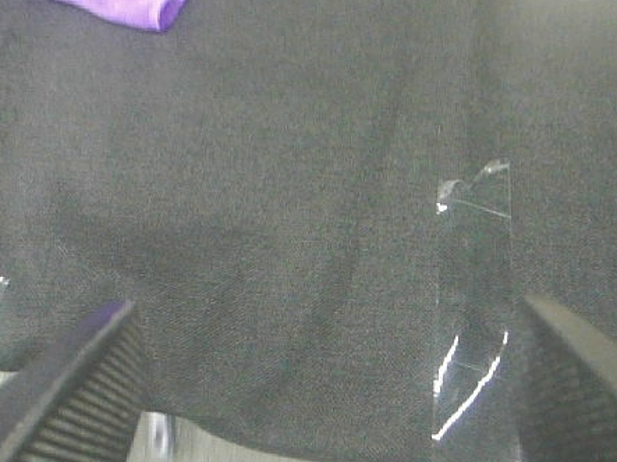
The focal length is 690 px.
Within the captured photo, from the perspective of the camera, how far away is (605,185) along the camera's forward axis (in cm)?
41.5

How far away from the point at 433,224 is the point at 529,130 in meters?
0.091

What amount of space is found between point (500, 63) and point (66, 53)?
29.8cm

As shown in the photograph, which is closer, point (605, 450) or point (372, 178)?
point (605, 450)

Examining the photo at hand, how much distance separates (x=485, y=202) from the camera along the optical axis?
1.363 feet

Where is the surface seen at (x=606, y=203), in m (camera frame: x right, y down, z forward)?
(0.176, -0.016, 0.411)

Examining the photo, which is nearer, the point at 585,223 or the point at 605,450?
the point at 605,450

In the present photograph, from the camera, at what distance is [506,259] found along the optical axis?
15.78 inches

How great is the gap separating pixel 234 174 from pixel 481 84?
0.171 metres

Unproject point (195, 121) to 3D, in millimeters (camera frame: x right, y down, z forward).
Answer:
(-73, -71, 450)

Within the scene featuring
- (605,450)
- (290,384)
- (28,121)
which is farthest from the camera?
(28,121)

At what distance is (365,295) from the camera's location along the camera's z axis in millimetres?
398

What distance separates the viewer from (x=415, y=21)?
1.548 ft

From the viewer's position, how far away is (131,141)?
0.447 meters

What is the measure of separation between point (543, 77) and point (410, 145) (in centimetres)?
10.2

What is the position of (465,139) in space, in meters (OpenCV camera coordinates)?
(0.099, -0.057, 0.433)

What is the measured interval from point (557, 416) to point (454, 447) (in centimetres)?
27.7

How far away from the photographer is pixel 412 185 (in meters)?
0.422

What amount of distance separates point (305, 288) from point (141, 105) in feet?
0.556

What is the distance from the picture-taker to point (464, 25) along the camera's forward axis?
468mm

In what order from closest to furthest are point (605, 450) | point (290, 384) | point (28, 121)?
1. point (605, 450)
2. point (290, 384)
3. point (28, 121)

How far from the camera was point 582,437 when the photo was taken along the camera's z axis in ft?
0.315
